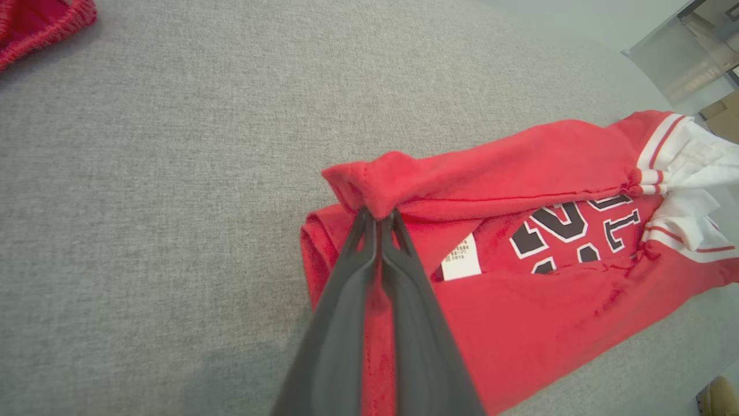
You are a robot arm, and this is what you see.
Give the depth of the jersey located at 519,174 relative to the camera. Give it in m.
0.17 m, roughly.
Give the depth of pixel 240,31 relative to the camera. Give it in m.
0.18 m, roughly.
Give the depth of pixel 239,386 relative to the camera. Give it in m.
0.11 m, roughly.
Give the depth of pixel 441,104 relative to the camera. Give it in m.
0.21 m, roughly.
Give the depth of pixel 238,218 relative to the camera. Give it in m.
0.13 m, roughly.
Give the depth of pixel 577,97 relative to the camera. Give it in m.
0.30 m, roughly.
